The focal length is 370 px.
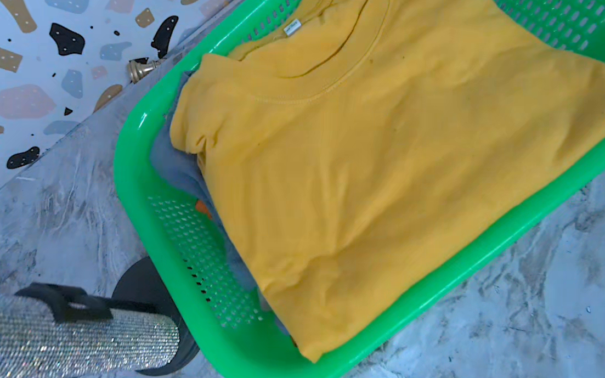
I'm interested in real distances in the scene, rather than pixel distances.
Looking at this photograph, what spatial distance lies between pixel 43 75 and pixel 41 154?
0.386 ft

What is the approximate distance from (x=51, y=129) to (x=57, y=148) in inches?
1.14

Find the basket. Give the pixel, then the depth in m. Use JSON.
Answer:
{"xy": [271, 377], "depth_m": 0.238}

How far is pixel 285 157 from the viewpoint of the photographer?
0.288 metres

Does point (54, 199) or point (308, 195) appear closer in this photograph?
point (308, 195)

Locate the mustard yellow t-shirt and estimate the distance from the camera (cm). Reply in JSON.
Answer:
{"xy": [380, 164], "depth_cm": 27.3}

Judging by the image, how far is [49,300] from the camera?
0.171m

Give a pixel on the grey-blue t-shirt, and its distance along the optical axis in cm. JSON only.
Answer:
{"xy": [171, 164], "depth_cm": 29.6}

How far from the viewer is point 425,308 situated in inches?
9.33

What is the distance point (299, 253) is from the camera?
0.879 ft

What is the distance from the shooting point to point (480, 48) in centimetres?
29.9

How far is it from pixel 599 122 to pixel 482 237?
93 mm

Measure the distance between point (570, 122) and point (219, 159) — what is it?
0.749 feet

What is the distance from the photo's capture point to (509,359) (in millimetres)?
308

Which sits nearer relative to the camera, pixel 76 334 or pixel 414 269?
pixel 76 334

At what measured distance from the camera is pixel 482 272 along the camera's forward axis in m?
0.329

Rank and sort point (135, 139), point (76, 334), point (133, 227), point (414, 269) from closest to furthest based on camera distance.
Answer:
1. point (76, 334)
2. point (414, 269)
3. point (135, 139)
4. point (133, 227)

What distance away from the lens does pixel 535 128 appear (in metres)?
0.261

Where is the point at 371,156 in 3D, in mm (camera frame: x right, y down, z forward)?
(47, -21, 278)

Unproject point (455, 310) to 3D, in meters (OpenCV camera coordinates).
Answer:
(0.122, 0.094, 0.323)
